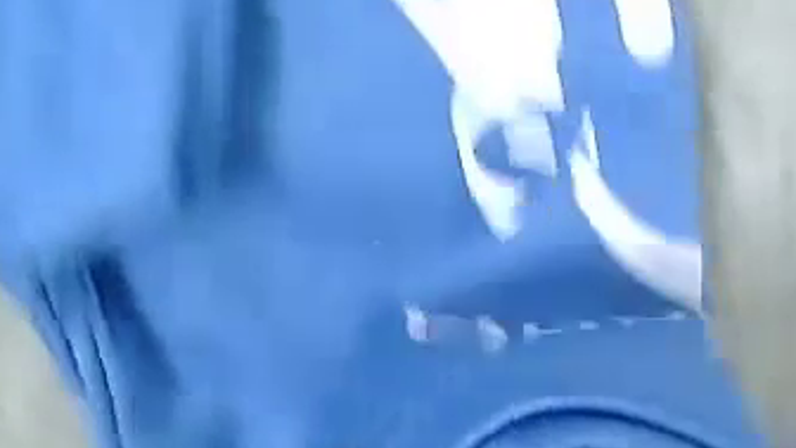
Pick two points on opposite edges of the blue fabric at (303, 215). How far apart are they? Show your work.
Physical span ≈ 14.0 cm
Edges: (56, 353), (678, 8)
Apparent span = √((678 - 56)² + (353 - 8)²) = 711 px
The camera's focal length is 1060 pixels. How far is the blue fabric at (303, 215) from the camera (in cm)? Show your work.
Depth = focal length × physical span / apparent span = 1060 × 14.0 / 711 = 20.9 cm
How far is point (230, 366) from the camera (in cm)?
20.3
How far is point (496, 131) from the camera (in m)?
0.201
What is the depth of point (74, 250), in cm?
19.5
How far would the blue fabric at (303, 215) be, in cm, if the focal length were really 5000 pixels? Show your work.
Depth = focal length × physical span / apparent span = 5000 × 14.0 / 711 = 98.5 cm
